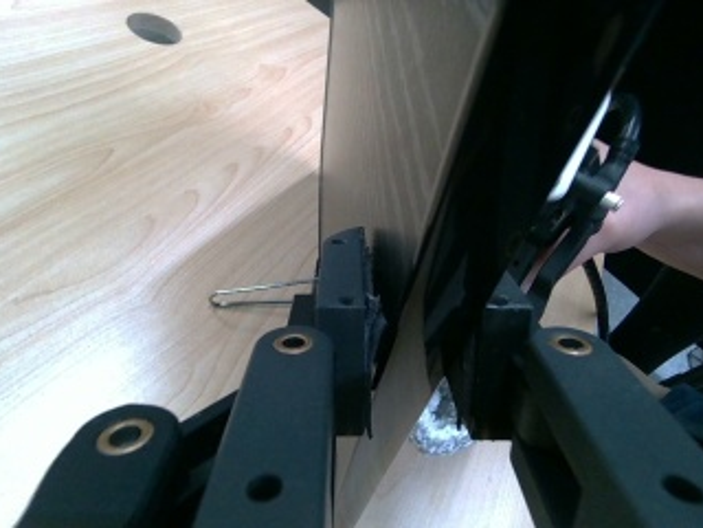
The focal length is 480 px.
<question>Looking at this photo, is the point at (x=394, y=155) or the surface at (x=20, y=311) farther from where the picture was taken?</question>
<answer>The surface at (x=20, y=311)</answer>
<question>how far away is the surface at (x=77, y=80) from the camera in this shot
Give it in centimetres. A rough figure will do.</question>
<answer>37 cm</answer>
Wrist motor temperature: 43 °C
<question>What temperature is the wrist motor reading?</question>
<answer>The wrist motor is reading 43 °C.</answer>
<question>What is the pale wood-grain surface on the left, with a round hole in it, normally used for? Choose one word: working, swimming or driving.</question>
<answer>Working</answer>
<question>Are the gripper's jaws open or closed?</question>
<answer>They are open</answer>
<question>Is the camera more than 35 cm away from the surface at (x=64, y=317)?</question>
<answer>No</answer>
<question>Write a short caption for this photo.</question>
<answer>Robot gripper beside a wood-grain surface</answer>
